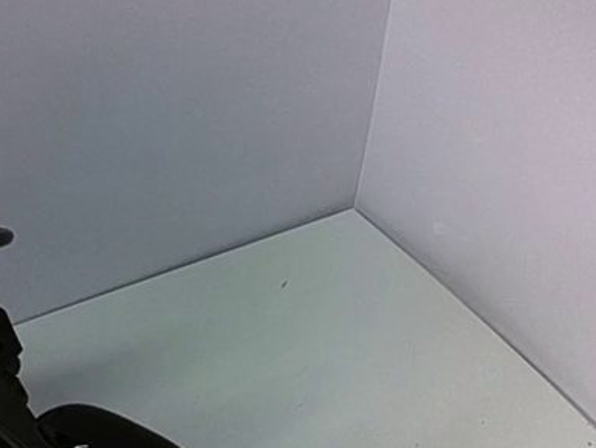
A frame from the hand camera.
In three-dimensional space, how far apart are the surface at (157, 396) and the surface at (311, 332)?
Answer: Roughly 20.0 cm.
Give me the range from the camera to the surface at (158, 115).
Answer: It's 54.8 cm away.
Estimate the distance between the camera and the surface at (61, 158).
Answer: Roughly 50.0 cm from the viewpoint.
